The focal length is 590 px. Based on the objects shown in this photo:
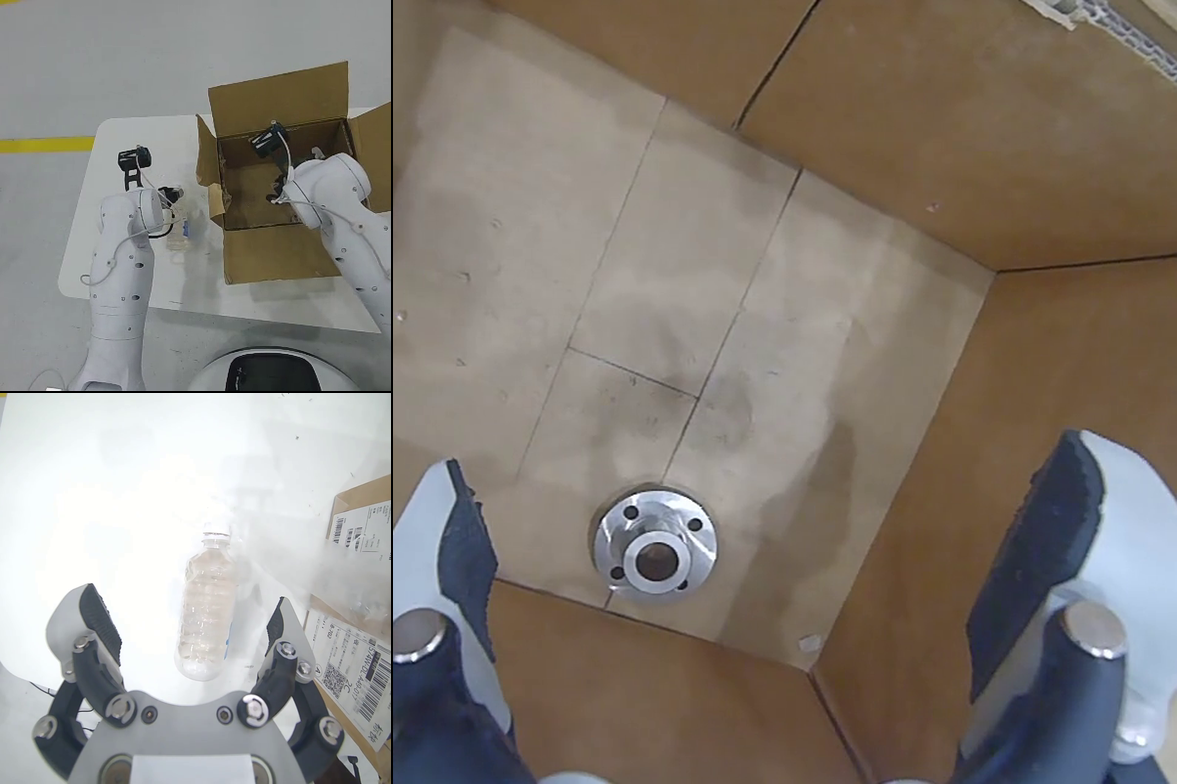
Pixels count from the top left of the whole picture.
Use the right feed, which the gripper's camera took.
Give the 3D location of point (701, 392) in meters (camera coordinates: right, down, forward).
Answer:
(-0.040, 0.001, 0.265)

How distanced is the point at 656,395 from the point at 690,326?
0.03 m

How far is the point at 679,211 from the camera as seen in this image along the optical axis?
0.25 m

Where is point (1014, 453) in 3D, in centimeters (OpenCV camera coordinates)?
(8.7, 2.5, 23.0)

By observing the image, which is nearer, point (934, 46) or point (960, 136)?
point (934, 46)

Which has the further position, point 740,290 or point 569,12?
point 740,290

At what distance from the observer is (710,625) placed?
280 mm

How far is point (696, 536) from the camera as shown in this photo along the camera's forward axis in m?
0.26

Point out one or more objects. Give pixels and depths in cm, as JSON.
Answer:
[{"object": "single small metal flange", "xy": [657, 549], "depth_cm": 25.8}]

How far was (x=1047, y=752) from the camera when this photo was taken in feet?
0.21

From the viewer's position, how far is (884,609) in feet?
0.87

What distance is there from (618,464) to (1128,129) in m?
0.22

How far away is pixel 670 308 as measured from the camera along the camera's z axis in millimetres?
257

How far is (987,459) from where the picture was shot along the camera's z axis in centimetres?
24.4

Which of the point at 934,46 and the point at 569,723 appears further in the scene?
the point at 569,723

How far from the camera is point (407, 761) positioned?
60mm

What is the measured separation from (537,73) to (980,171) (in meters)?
0.17

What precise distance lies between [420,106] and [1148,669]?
28.0cm
